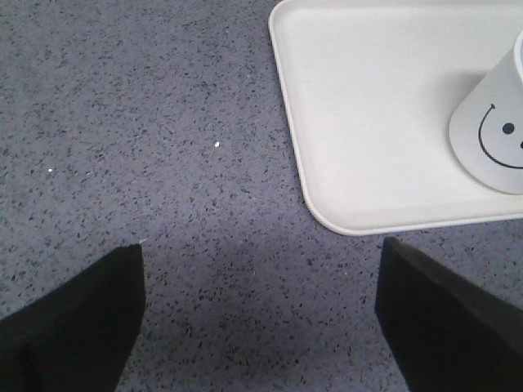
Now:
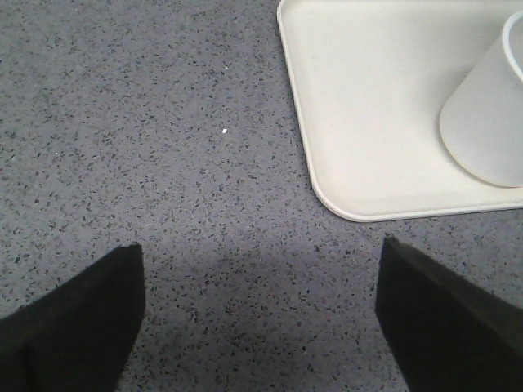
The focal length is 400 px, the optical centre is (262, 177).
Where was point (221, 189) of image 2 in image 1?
[215, 204]
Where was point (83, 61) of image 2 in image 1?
[74, 75]
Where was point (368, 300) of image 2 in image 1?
[360, 313]
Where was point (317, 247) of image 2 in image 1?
[309, 260]
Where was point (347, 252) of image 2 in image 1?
[339, 265]
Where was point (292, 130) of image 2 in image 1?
[284, 142]
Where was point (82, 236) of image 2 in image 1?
[77, 253]
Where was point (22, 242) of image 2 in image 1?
[18, 259]
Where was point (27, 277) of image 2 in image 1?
[23, 296]
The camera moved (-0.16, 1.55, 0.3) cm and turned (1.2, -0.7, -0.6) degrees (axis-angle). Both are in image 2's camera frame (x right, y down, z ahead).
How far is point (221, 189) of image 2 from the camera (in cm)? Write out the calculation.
Match in image 1: (215, 204)
Lens distortion: small
With the camera's turn undone = (215, 204) rotated by (-1.2, 0.7, 0.6) degrees = (220, 212)
Parallax in y = 212 - 189 = 23 px
Pixels from centre = 212 - 177 = 35 px
Depth = (focal length × move down - pixels from centre × move ahead) / parallax = (400 × 1.55 - 35 × 0.3) / 23 = (620 - 10.5) / 23 = 609.5 / 23 = 26.5 cm
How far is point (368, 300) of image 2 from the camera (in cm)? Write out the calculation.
Match in image 1: (360, 313)
Lens distortion: small
With the camera's turn undone = (360, 313) rotated by (-1.2, 0.7, 0.6) degrees = (364, 324)
Parallax in y = 324 - 300 = 24 px
Pixels from centre = 324 - 177 = 147 px
Depth = (focal length × move down - pixels from centre × move ahead) / parallax = (400 × 1.55 - 147 × 0.3) / 24 = (620 - 44.1) / 24 = 575.9 / 24 = 24.0 cm
